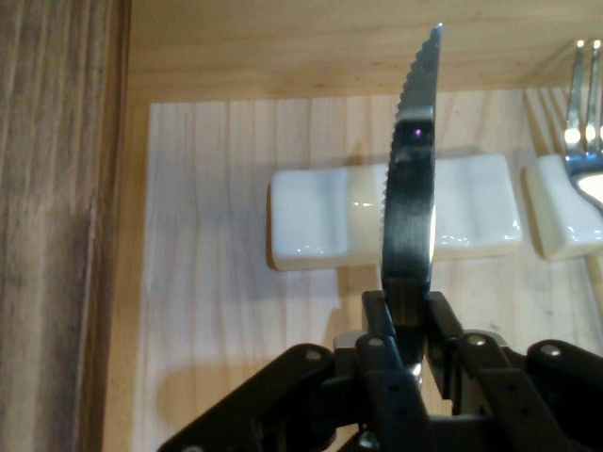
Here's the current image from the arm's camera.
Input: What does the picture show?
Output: A black gripper holds a serrated metal knife over a light wooden surface with glossy white blocks, and part of a fork is visible at the right.
Input: Tell me how far into the scene the fork near (584,141) sits, measured from the camera. Measure in m. A rough figure will do. Digits only.
Output: 0.25
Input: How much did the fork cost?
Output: I can't tell its price from a photo.
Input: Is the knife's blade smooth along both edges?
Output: No, one edge of the blade is serrated.
